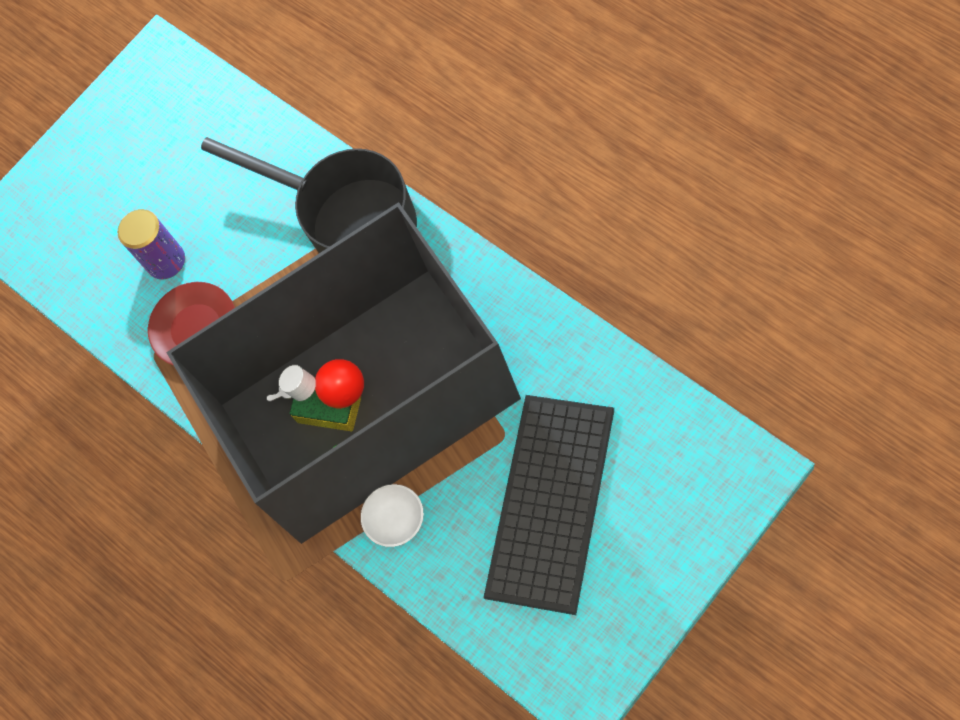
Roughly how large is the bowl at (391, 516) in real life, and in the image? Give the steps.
Actual span ≈ 8.7 cm
Edge pixels: (361, 516), (422, 516)
Span in pixels = 422 - 361 = 61 px
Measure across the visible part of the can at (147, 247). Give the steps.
Actual span ≈ 6.5 cm
Edge pixels: (135, 258), (167, 230)
Span in pixels = √((167 - 135)² + (258 - 230)²) = 43 px
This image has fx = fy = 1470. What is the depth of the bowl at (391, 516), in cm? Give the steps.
Distance = focal length · actual span / span in pixels = 1470 · 8.7 / 61 = 209.7 cm
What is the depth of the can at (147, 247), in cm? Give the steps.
Distance = focal length · actual span / span in pixels = 1470 · 6.5 / 43 = 222.2 cm
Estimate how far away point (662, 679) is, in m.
2.661
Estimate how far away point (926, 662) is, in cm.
259.7
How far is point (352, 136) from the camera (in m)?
3.179
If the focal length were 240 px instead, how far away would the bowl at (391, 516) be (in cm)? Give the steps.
Distance = focal length · actual span / span in pixels = 240 · 8.7 / 61 = 34.2 cm
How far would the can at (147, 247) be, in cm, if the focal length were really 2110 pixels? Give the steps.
Distance = focal length · actual span / span in pixels = 2110 · 6.5 / 43 = 319.0 cm
